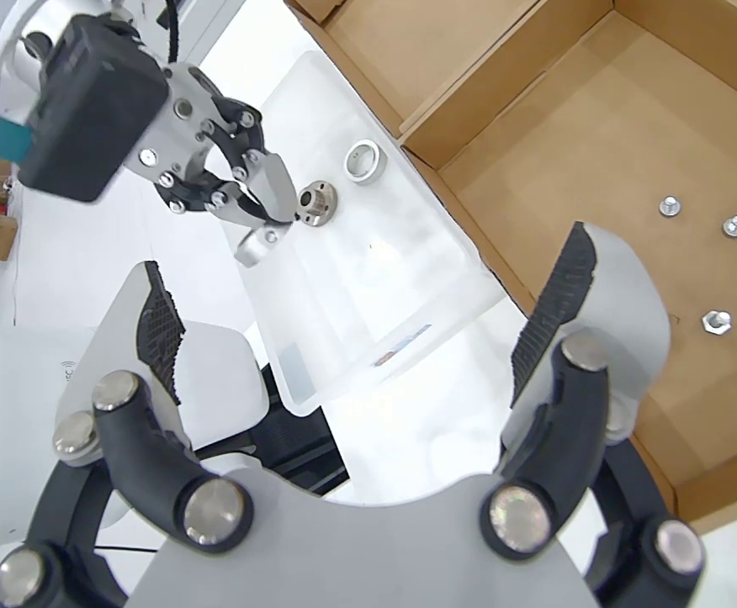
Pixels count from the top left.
Relative to the camera, the surface at x=424, y=392 sits at a depth of 378 mm.
The range from the camera to the surface at x=9, y=268 is 3784 mm.
From where the picture was taken, the surface at x=146, y=203 is about 2313 mm away.
Of the surface at x=723, y=487 and the surface at x=607, y=401, the one sitting further away is the surface at x=723, y=487.
The surface at x=424, y=392 and the surface at x=9, y=268 sit about 4892 mm from each other.
In the depth comparison of the surface at x=495, y=333 and the surface at x=156, y=246, the closer one is the surface at x=495, y=333.
distance from the surface at x=495, y=333 to the surface at x=146, y=203 is roughly 2503 mm
